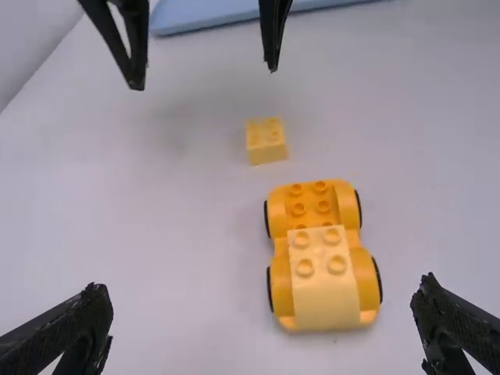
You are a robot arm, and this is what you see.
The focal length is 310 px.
<question>Depth reading at the pale-yellow block at (324, 285)?
A. 15.1 cm B. 4.5 cm C. 8.2 cm</question>
<answer>A</answer>
<question>How wide must the gripper open to fit around the pale-yellow block at (324, 285)?
A. 6.2 cm B. 0.8 cm C. 3.1 cm D. 1.5 cm</question>
<answer>C</answer>
